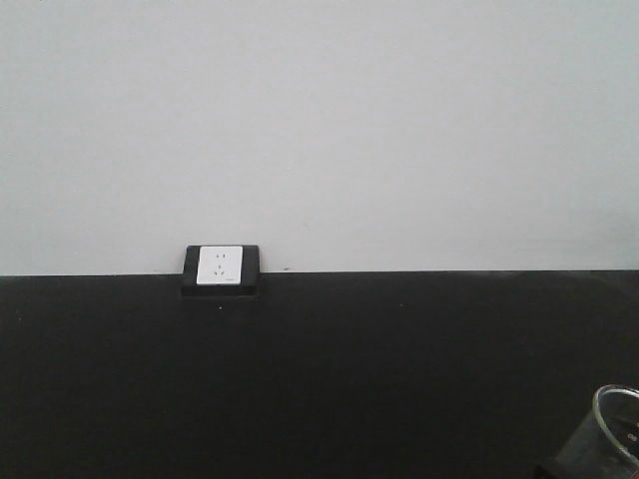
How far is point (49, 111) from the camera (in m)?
0.901
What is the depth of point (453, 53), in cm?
88.6
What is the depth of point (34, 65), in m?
0.862
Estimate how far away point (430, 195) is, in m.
0.988
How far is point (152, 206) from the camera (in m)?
0.987
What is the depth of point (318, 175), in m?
0.970
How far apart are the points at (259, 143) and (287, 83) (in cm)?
12.6
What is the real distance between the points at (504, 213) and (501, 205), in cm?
2.2
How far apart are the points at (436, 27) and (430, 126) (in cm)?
17.4
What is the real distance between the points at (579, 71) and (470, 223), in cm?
34.2
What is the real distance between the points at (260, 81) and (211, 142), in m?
0.150
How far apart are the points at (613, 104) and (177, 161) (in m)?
0.842
